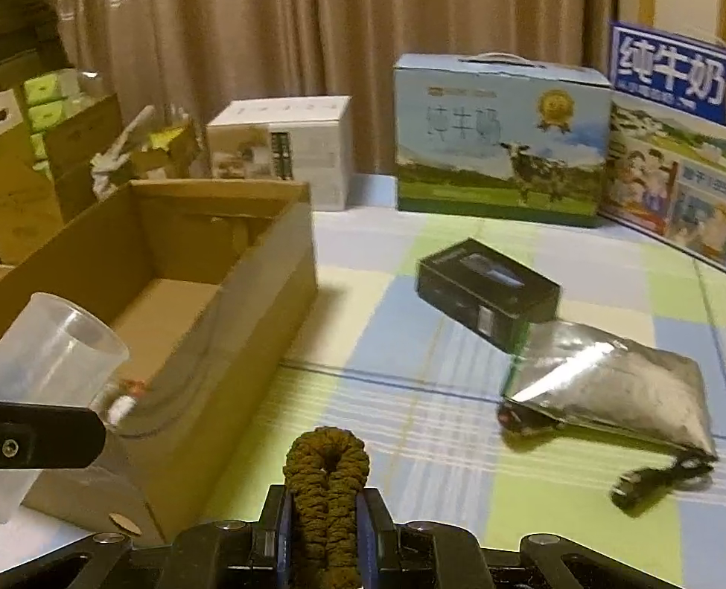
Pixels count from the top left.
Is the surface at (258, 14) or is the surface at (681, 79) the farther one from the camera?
The surface at (258, 14).

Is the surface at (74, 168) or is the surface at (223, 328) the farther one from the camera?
The surface at (74, 168).

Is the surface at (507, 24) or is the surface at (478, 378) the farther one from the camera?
The surface at (507, 24).

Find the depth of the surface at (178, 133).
1.2 m.

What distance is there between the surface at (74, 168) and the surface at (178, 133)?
0.3 m.

